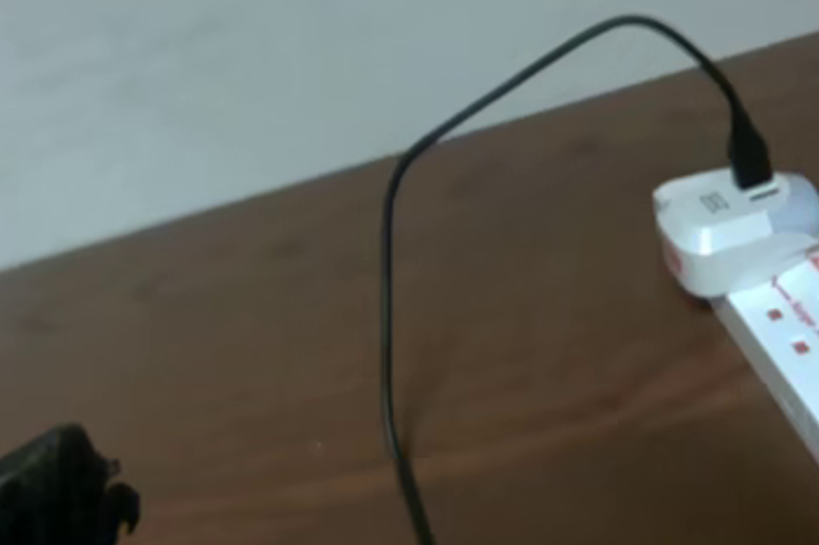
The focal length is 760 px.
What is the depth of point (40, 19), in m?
0.554
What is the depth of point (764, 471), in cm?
28.5
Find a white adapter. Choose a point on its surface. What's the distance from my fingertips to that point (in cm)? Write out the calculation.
Where the fingertips would meet: at (459, 481), depth ≈ 9.5 cm
White adapter: at (740, 232), depth ≈ 32.5 cm
Forward = object depth − fingertip depth = 32.5 − 9.5 = 23.0 cm
Right of the fingertips ≈ 12.0 cm
Down from the fingertips ≈ -2.2 cm
Straight-line distance = √(forward² + right² + down²) = √(23.0² + 12.0² + (-2.2)²) = 26.0 cm
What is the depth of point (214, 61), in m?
0.577
